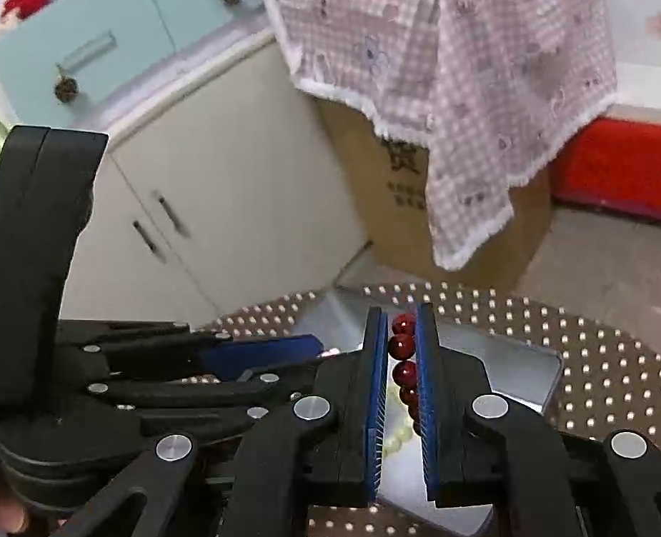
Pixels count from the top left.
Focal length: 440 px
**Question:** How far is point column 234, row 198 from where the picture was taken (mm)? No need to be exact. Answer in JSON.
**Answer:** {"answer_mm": 991}

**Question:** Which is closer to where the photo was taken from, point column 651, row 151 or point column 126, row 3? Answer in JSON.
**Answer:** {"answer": "point column 126, row 3"}

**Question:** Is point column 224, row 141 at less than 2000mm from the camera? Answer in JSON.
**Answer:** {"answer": true}

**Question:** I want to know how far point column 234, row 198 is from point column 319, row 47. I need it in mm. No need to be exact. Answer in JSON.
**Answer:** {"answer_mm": 388}

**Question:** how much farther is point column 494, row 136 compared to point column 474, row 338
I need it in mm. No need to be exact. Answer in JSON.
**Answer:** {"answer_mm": 545}

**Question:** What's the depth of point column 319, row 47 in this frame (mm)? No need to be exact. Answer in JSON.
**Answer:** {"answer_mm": 872}

